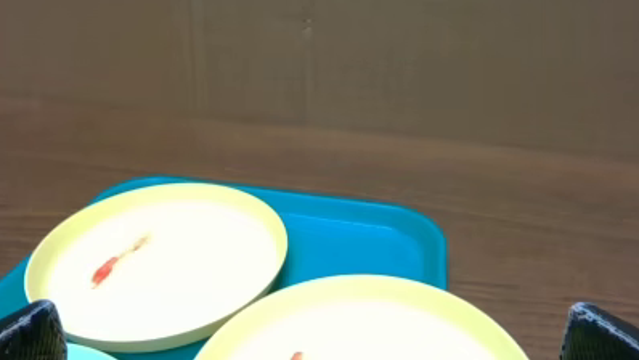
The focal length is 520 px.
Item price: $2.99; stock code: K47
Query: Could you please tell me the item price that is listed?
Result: $2.99
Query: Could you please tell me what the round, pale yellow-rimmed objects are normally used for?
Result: They are normally used for serving or holding food.
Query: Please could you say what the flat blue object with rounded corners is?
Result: A blue tray.
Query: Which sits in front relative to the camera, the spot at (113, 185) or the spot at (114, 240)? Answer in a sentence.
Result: In the depth comparison of the spot at (113, 185) and the spot at (114, 240), the closer one is the spot at (114, 240).
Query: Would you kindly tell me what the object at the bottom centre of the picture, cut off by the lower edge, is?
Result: It is a plate with a pale yellow rim.
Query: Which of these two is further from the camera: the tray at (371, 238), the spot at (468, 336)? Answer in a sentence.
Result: Checking the tray at (371, 238) against the spot at (468, 336), the farther from the camera turns out to be the tray at (371, 238).
